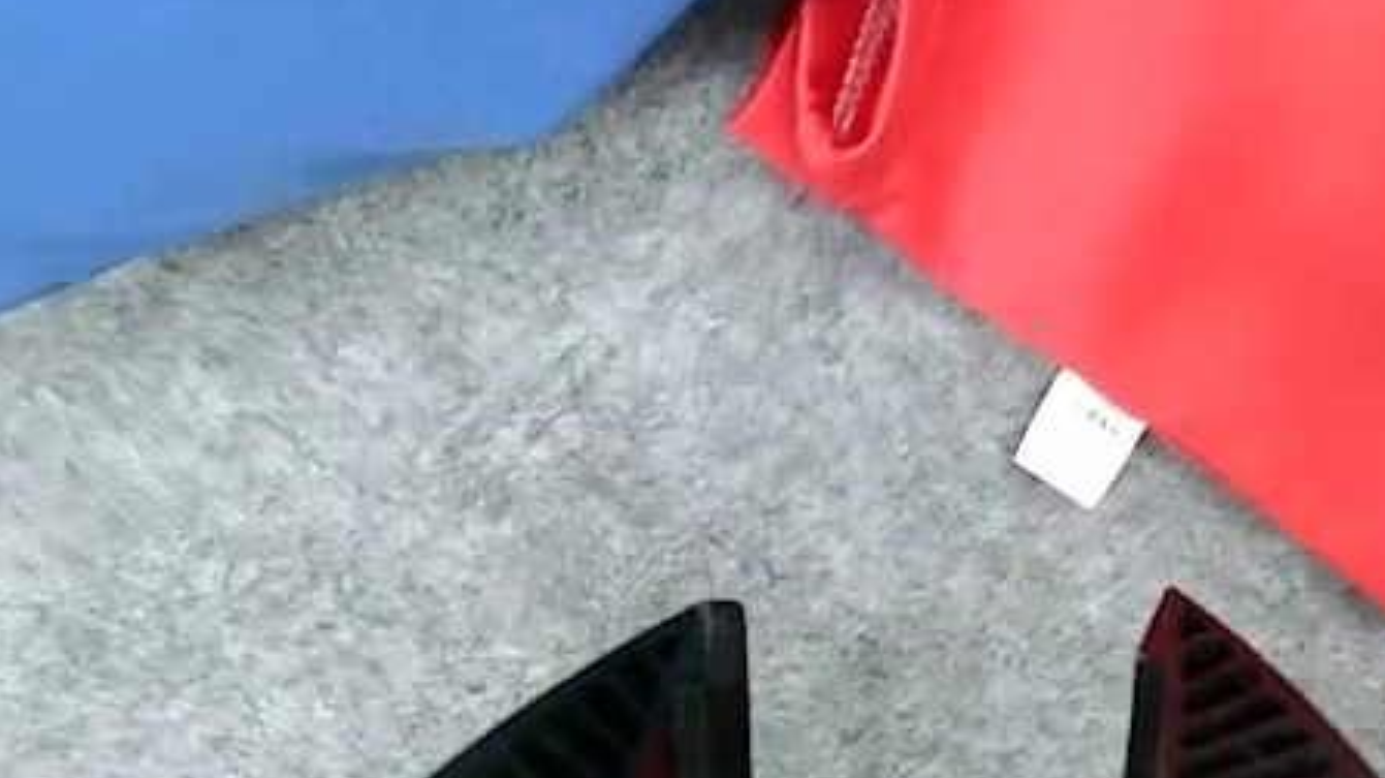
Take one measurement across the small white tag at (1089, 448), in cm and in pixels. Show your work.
Physical size: about 1.7 cm
Opposite edges: (1034, 412), (1122, 470)
Size in pixels = sqrt((1122 - 1034)^2 + (470 - 412)^2) = 105 px
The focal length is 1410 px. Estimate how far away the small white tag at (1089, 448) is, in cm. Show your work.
Depth = focal length * physical size / size in pixels = 1410 * 1.7 / 105 = 22.8 cm
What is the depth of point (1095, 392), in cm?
21.9
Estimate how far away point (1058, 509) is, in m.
0.228
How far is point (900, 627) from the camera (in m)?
0.238
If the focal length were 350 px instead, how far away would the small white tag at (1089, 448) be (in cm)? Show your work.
Depth = focal length * physical size / size in pixels = 350 * 1.7 / 105 = 5.7 cm
